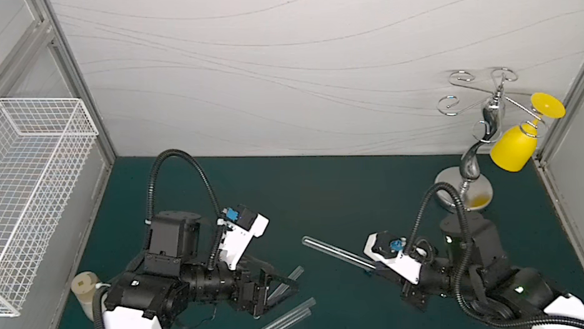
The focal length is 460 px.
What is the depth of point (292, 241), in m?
0.775
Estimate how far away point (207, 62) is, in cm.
105.4
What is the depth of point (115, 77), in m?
1.075
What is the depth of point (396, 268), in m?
0.669
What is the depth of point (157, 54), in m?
1.019
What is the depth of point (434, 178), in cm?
116.8
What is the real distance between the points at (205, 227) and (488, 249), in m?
0.384
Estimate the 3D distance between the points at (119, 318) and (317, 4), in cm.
70.8
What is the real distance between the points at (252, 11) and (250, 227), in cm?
51.0
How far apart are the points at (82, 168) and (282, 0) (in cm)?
50.5
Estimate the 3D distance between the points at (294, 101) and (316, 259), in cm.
49.5
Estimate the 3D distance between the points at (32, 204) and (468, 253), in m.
0.585
